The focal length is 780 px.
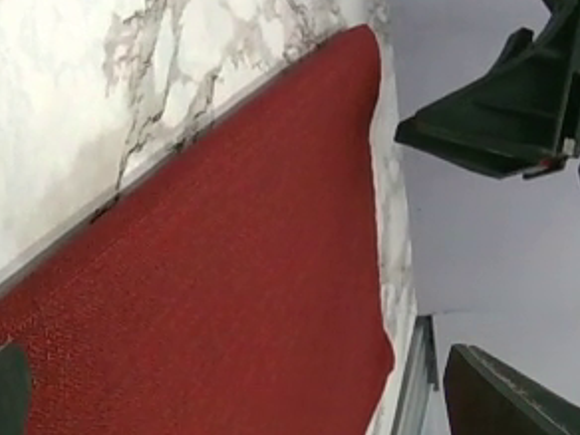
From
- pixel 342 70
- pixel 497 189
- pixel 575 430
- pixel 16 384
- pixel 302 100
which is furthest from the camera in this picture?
pixel 497 189

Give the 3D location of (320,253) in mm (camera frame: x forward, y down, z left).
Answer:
(395, 18, -15)

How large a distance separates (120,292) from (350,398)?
28.2 centimetres

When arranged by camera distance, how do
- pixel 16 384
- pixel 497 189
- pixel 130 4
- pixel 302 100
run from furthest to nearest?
pixel 497 189 > pixel 302 100 > pixel 130 4 > pixel 16 384

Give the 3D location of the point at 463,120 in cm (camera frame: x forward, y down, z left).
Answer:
(47.1, -5.7, -10.3)

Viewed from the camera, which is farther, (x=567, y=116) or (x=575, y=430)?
(x=567, y=116)

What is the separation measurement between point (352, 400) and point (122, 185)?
0.287m

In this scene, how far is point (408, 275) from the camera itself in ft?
2.387

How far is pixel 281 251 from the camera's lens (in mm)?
333

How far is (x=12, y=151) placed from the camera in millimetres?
167

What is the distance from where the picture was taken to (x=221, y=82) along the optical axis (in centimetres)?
28.6

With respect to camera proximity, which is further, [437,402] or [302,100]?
[437,402]

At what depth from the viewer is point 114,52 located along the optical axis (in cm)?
21.1

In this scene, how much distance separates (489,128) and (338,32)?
0.106 meters

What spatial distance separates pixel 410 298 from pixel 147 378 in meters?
0.549

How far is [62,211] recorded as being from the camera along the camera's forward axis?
18.3 cm

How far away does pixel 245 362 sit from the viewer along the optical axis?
286 millimetres

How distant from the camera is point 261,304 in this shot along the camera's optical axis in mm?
305

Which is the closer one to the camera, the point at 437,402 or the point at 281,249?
the point at 281,249

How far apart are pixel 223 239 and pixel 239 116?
0.052 meters

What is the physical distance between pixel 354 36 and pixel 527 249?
36.5cm

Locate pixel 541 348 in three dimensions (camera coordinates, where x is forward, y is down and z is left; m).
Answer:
(0.809, 0.136, -0.260)

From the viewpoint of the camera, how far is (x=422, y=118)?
0.471 m
